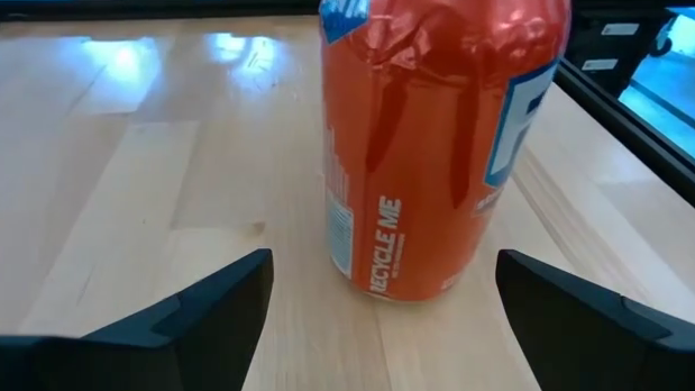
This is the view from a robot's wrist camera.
Of the two, the spot at pixel (393, 242) and the can at (436, 142), the one nearest the camera is the can at (436, 142).
The spot at pixel (76, 110) lies at roughly 25.3 cm from the camera.
Along the camera's viewing axis, the spot at pixel (291, 97) is 27.1 cm out.
The spot at pixel (473, 274) sits 16.2 cm from the camera.
